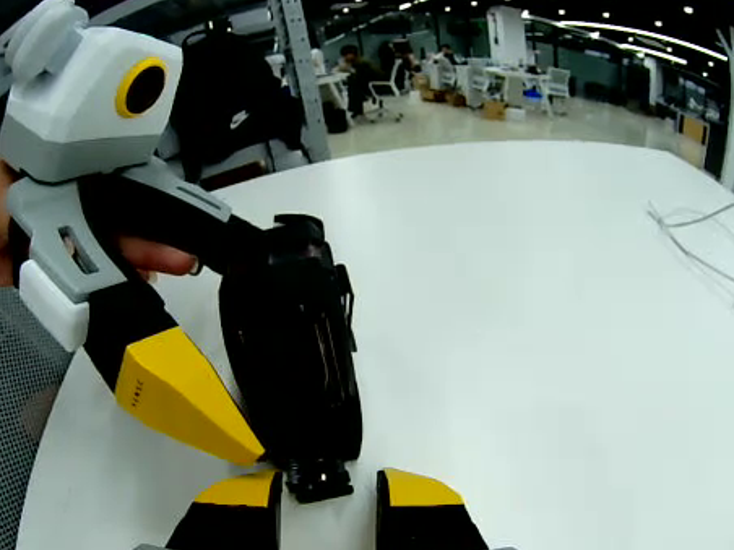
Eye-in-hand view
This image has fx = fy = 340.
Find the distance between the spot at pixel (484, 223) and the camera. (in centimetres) 29.6 centimetres
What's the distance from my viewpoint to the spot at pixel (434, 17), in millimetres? 4140 millimetres
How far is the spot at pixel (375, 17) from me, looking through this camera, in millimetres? 4157 millimetres
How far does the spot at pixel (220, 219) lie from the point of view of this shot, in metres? 0.162 metres
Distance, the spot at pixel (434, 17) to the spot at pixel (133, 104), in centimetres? 576.2 centimetres
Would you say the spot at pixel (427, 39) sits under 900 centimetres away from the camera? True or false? true
